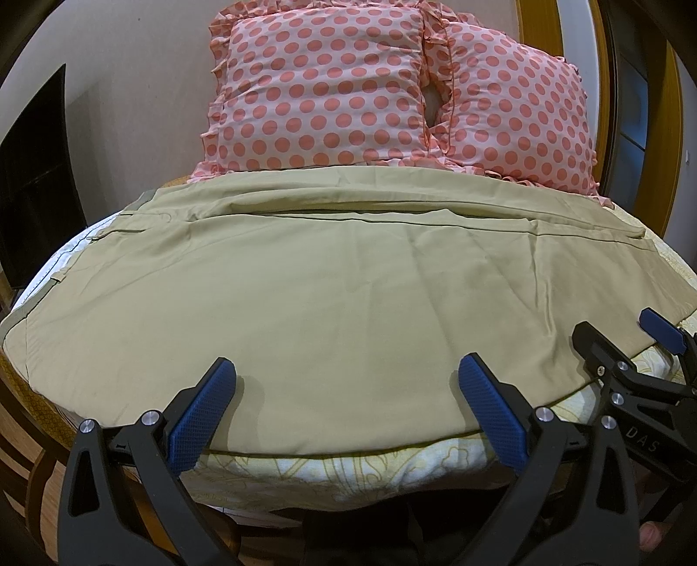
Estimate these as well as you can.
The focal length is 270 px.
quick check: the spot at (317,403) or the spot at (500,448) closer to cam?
the spot at (500,448)
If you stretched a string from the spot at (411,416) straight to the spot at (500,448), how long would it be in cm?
approximately 4.1 cm
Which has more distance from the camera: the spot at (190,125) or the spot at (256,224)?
the spot at (190,125)
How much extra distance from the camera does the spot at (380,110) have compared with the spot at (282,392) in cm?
approximately 31.2 cm
